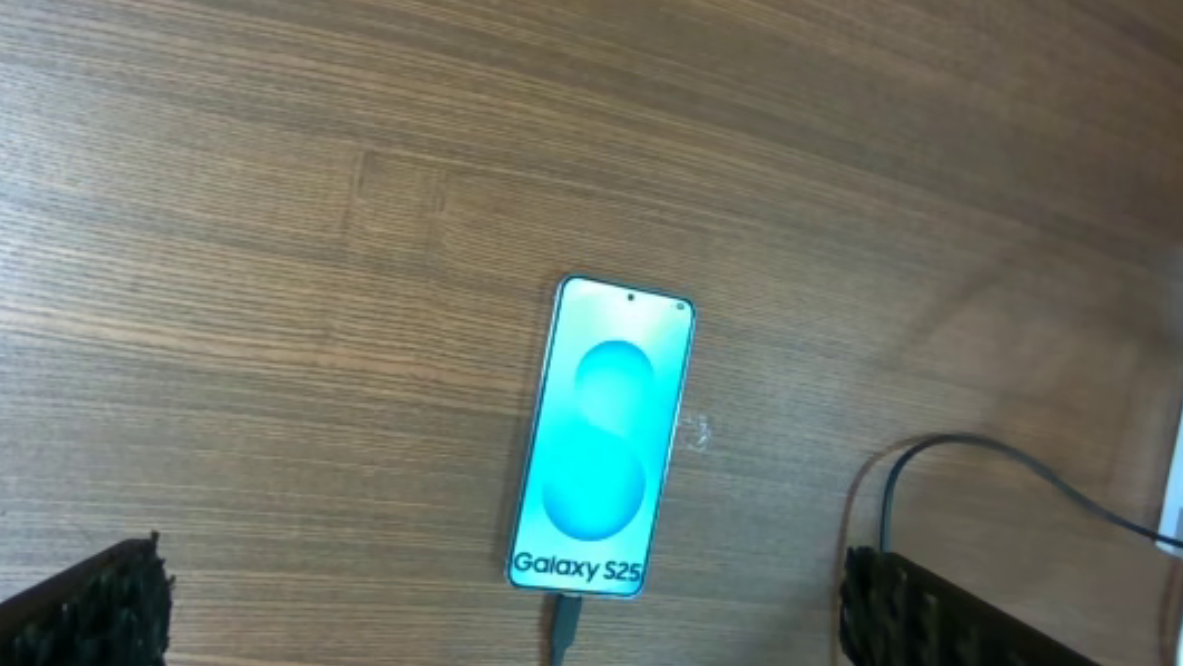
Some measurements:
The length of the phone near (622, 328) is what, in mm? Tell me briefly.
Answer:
Measured along its longest side, the phone near (622, 328) is about 145 mm.
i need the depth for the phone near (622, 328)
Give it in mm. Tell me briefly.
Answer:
The camera sees the phone near (622, 328) at a depth of 340 mm.
